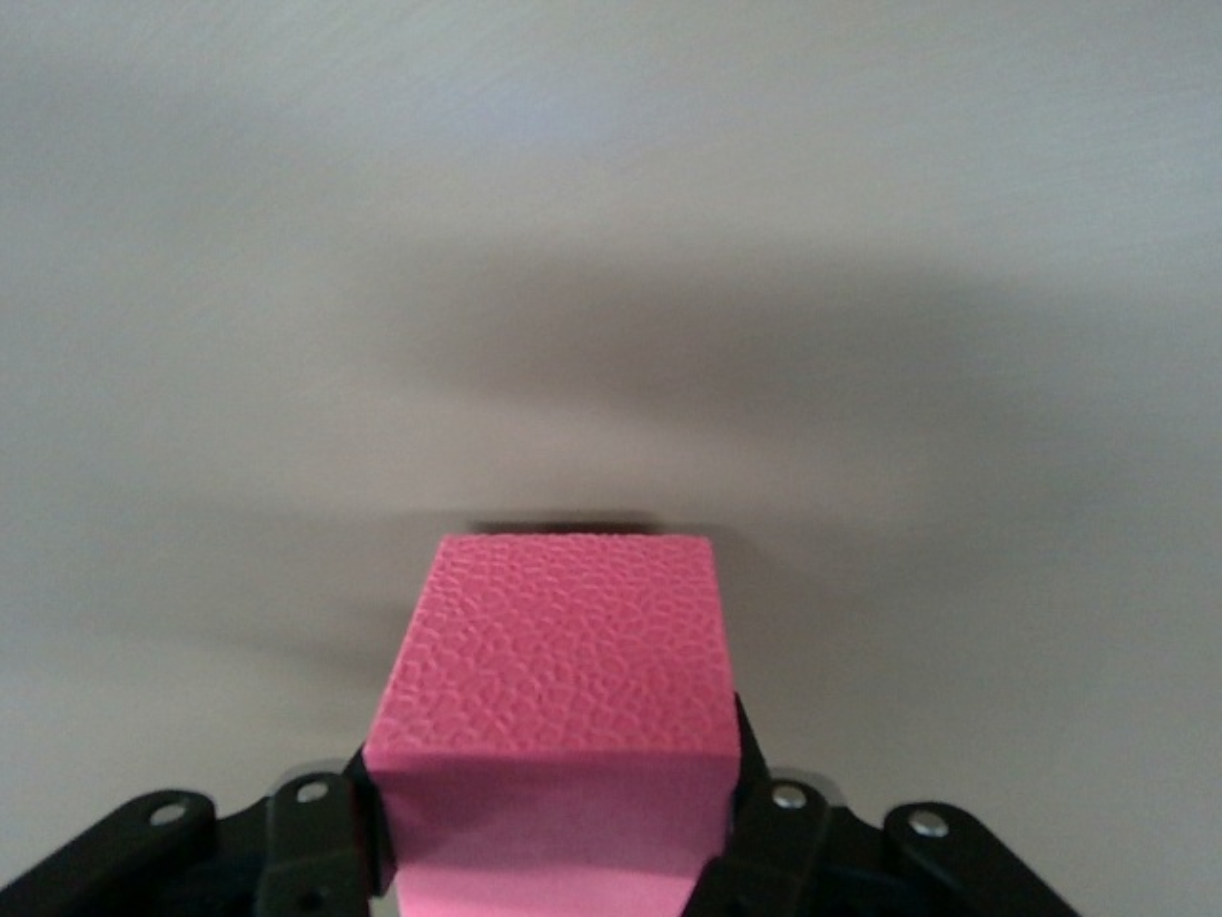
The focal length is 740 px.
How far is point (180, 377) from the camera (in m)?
0.164
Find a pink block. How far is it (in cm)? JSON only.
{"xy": [554, 744], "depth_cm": 11.0}
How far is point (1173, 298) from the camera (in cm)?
16.1
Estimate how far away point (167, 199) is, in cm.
15.0
